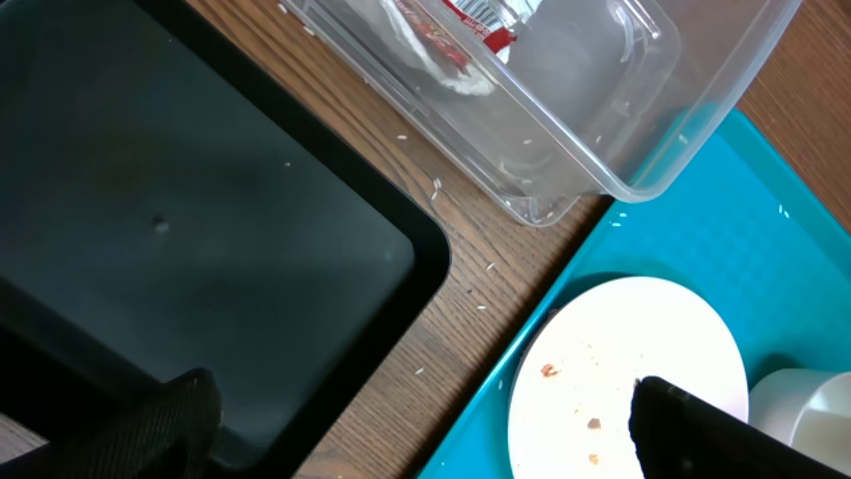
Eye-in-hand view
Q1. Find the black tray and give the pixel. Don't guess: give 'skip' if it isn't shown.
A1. (160, 200)

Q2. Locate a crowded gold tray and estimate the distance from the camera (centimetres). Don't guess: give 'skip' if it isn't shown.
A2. skip

